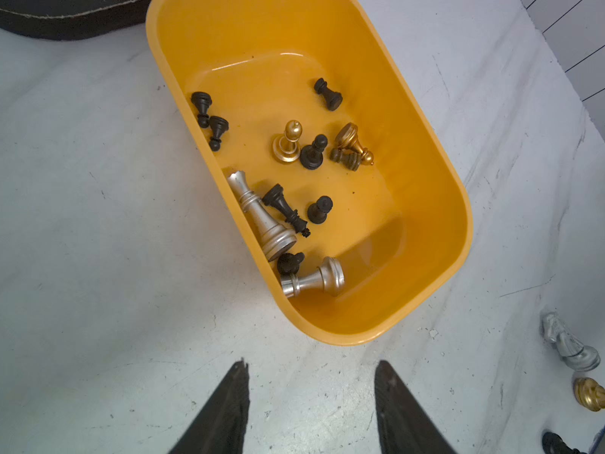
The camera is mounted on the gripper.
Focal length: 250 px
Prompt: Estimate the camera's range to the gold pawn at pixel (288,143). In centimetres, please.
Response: 20.7

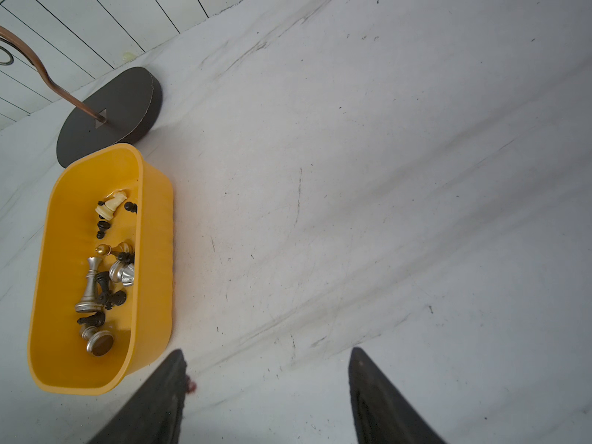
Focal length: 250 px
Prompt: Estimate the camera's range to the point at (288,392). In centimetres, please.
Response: 22.7

